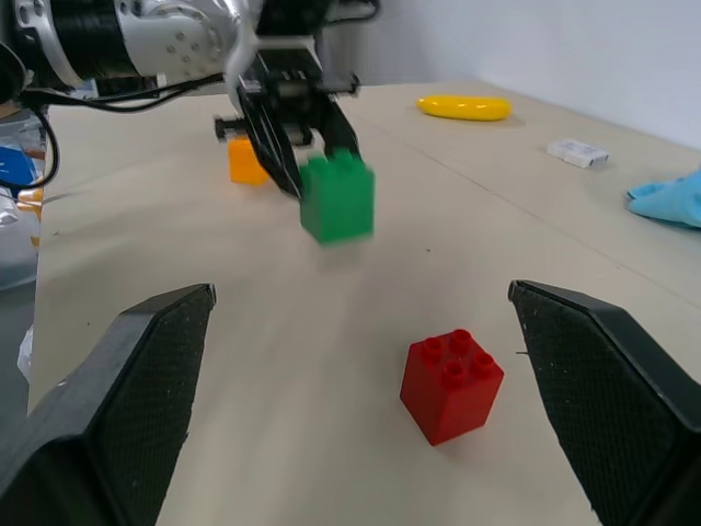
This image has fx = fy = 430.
Work out how far the red cube located at (x=451, y=386) is from the held green cube located at (x=336, y=197). In cm, please.
=> approx 11.5 centimetres
Find how much deeper the held green cube located at (x=336, y=197) is than pixel (x=172, y=364) in this image. In cm, please.
=> Something like 16.0 centimetres.
If you measured straight from pixel (x=541, y=203) to pixel (x=272, y=173) with a ruler, what would you get? In cm, please.
=> Close to 28.5 centimetres.
depth from camera for pixel (x=222, y=455)
In cm, please.
=> 18.9 centimetres or so.
Next: depth of the red cube located at (x=451, y=386) minus depth of pixel (x=535, y=289). In cm, please.
=> Around 8.8 centimetres, I think.
From where this photo was taken, how far away is pixel (x=272, y=173)? In cm, please.
=> 27.2 centimetres from the camera.
From the camera, how far is pixel (x=541, y=203)? In cm, please.
=> Close to 42.6 centimetres.
